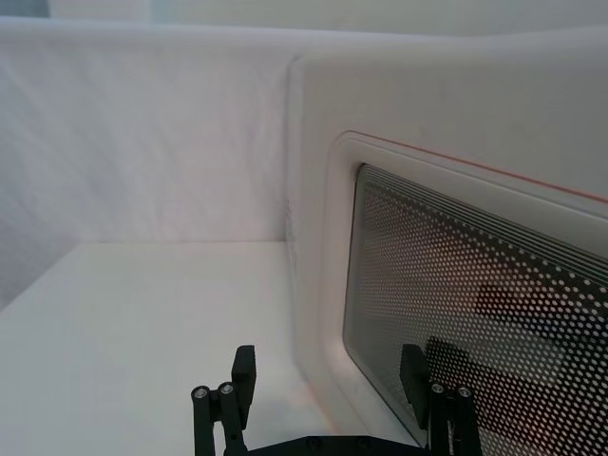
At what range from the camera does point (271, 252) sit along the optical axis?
0.55m

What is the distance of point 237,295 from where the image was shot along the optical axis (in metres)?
0.43

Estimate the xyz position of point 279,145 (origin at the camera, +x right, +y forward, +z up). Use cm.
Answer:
(-3.9, 53.0, 11.6)

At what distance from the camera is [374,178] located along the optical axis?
0.657 ft

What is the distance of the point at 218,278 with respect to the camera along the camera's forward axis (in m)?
0.47

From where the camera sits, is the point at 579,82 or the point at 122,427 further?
the point at 122,427

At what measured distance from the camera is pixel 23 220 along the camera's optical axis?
1.757ft

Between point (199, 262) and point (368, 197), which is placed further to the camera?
point (199, 262)

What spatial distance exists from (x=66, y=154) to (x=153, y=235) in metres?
0.16

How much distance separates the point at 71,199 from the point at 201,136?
8.25 inches

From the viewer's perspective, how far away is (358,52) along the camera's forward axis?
0.19 metres

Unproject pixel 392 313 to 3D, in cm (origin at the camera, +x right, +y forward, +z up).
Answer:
(4.6, 20.4, -4.6)

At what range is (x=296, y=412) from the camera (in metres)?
0.28

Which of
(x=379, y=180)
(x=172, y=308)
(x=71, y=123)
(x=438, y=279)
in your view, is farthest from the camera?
(x=71, y=123)

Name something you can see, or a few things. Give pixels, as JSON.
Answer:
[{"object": "door window", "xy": [475, 313]}]

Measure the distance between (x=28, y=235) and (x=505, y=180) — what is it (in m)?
0.63

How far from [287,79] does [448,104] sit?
395mm

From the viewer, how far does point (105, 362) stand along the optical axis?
0.33 meters
